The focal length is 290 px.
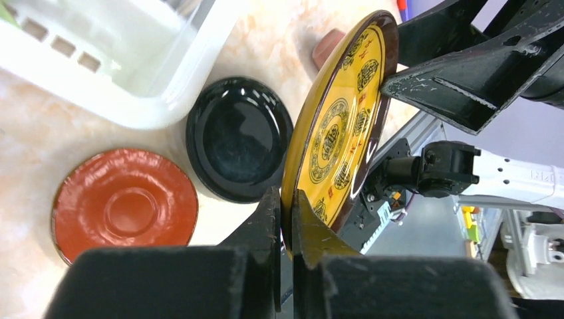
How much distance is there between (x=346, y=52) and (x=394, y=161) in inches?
17.50

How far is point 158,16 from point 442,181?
43.6 cm

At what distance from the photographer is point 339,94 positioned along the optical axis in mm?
168

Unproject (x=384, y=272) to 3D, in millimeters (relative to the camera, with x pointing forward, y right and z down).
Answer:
(32, 11, 12)

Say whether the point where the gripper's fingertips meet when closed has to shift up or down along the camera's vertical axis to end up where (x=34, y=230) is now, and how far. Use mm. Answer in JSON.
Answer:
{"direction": "down", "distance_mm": 38}

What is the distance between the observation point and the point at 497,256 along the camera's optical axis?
50.13 inches

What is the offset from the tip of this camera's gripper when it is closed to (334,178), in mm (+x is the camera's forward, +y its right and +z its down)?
(56, 34, -6)

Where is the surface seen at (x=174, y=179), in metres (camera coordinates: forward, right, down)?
(0.285, -0.112, 0.020)

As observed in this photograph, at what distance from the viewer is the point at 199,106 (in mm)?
303

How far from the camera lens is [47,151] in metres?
0.234

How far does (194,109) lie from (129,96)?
0.159 m

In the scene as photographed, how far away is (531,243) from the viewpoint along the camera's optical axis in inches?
46.82

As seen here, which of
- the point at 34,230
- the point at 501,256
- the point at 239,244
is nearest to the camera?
the point at 239,244

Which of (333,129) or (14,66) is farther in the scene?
(333,129)

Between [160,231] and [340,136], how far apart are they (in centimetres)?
19.8

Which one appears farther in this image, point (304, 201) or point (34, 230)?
point (34, 230)

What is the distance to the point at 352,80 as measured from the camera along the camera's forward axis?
0.580 feet

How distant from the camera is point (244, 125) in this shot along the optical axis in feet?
1.156

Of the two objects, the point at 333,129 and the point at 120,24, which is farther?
the point at 120,24

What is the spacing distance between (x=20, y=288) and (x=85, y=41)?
0.686ft

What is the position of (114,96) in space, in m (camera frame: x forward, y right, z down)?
(0.139, -0.084, -0.031)

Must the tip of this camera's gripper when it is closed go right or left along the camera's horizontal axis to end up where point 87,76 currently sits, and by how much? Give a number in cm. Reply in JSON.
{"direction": "left", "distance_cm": 9.3}

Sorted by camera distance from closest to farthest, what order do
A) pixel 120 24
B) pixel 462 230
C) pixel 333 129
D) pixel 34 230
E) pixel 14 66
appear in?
pixel 14 66 < pixel 333 129 < pixel 34 230 < pixel 120 24 < pixel 462 230

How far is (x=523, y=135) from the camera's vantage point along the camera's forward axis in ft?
2.124

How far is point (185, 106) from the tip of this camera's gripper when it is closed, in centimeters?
7.8

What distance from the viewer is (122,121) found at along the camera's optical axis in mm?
142

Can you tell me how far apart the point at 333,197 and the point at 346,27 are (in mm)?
405
